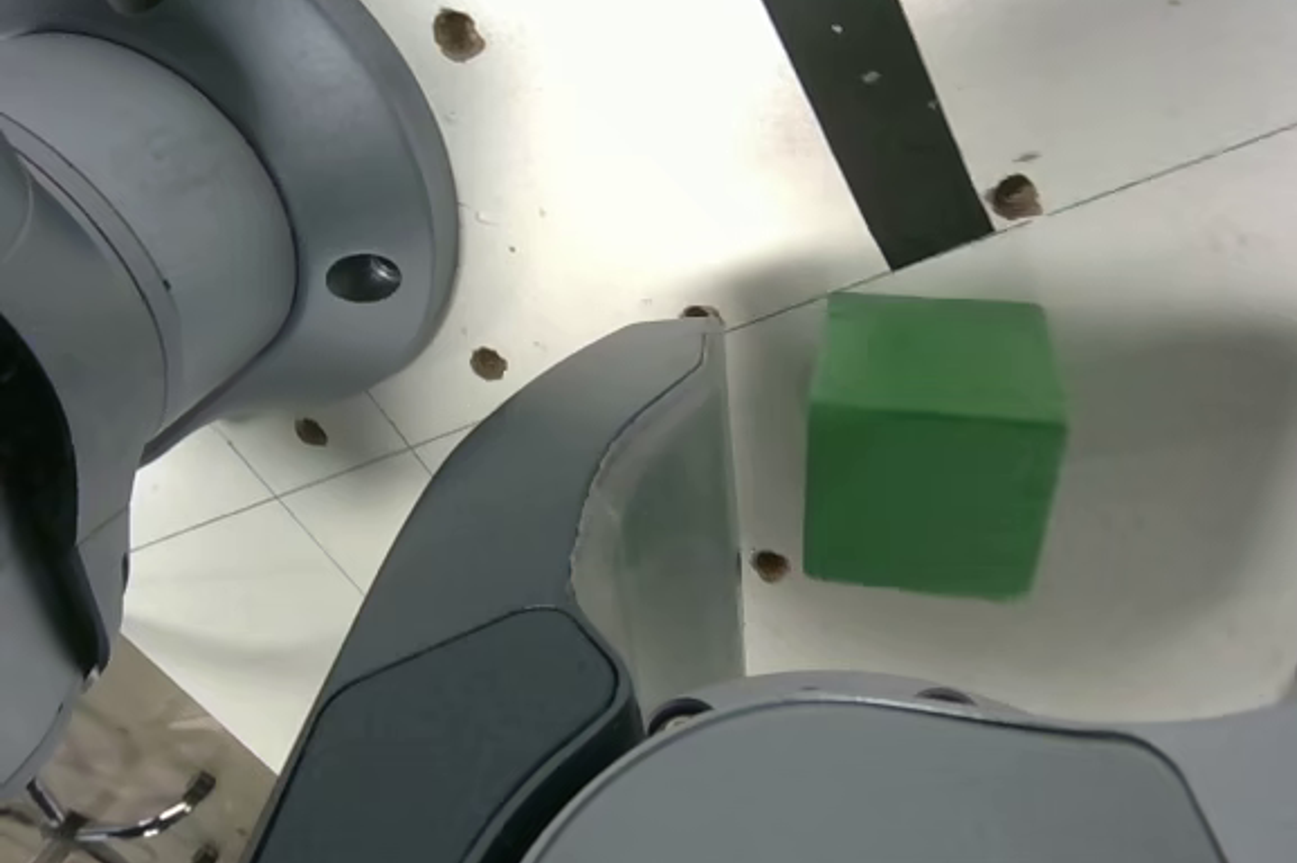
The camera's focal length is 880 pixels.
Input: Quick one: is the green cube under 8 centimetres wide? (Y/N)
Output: Y
